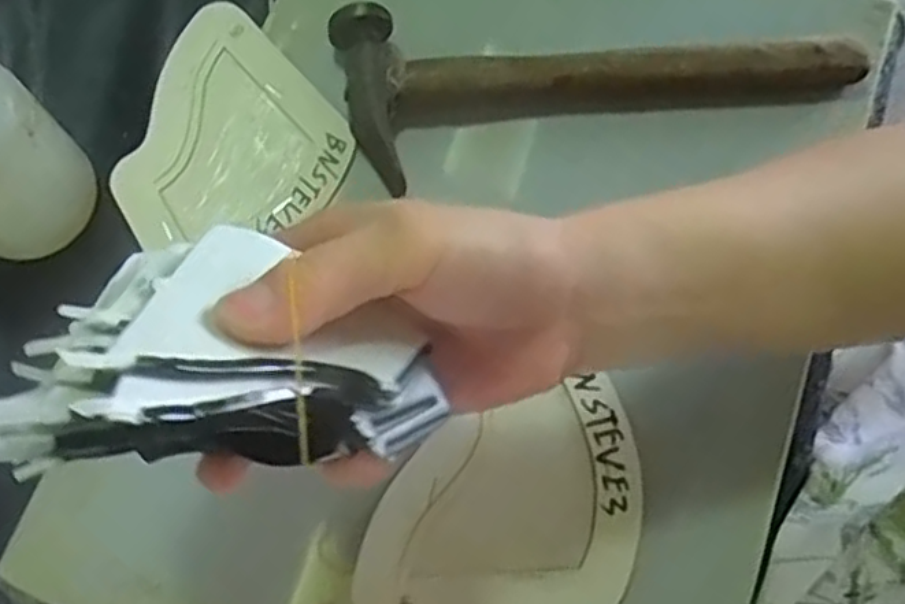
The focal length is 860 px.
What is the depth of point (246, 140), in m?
0.405
